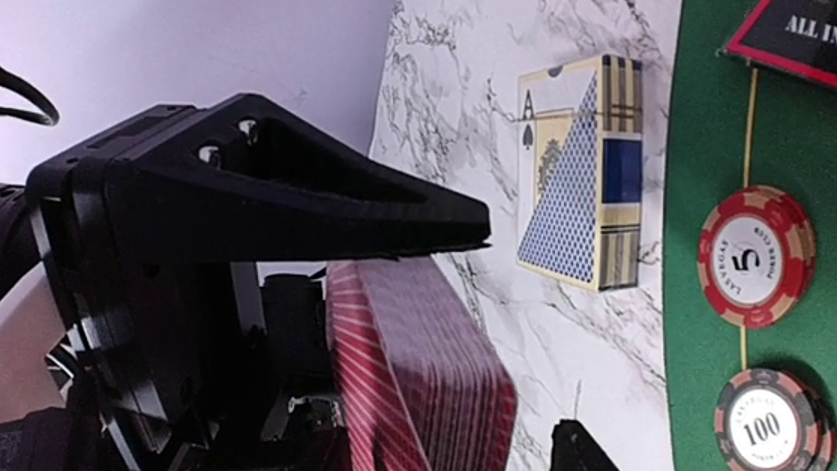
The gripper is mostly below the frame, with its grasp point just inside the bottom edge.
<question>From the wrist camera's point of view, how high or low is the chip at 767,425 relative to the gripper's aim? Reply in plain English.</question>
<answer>Shift 1.2 in down to line up.</answer>
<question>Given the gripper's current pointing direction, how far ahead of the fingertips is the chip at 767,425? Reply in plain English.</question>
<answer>It's 0.7 in.</answer>
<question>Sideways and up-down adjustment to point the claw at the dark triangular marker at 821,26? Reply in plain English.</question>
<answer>Go 3.8 in to the right and 3.1 in up.</answer>
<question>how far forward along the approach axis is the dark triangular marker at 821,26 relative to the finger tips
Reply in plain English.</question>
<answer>That'd be 2.1 in.</answer>
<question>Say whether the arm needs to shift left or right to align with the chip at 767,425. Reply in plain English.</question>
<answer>It's right for the chip at 767,425.</answer>
